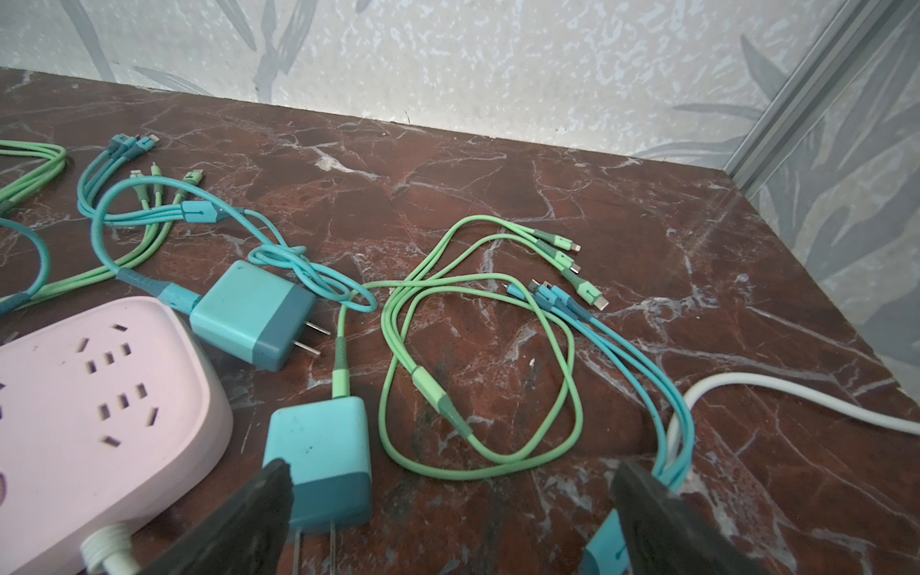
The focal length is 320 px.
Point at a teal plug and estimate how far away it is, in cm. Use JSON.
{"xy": [319, 447], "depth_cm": 13.4}
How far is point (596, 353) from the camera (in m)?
0.207
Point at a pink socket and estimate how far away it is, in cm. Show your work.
Position in the image: (99, 397)
Edges: (116, 300), (116, 523)
Apparent size = 523 - 300 = 223 px
Real size ≈ 9.8 cm
Depth = focal length · real size / apparent size = 320 · 9.8 / 223 = 14.1 cm
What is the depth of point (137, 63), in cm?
40.4
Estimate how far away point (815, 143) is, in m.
0.335
